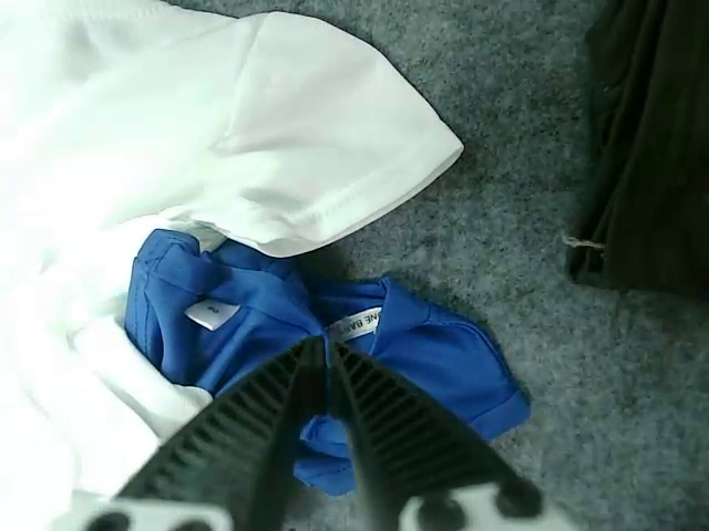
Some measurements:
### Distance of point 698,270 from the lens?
Around 0.190 meters

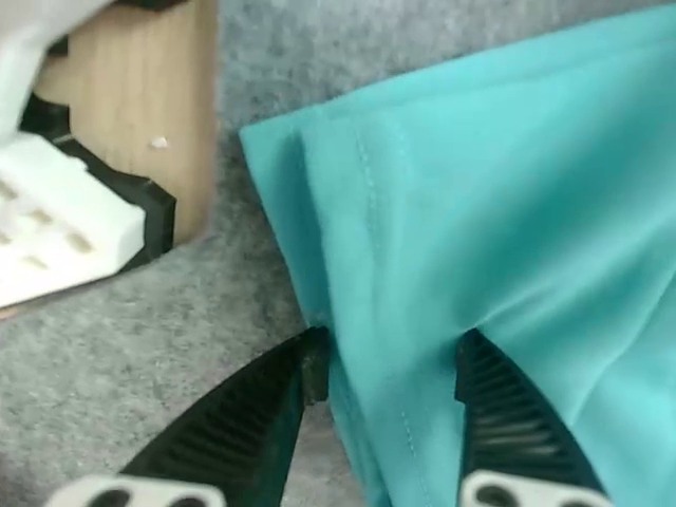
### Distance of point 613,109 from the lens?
Around 0.094 meters

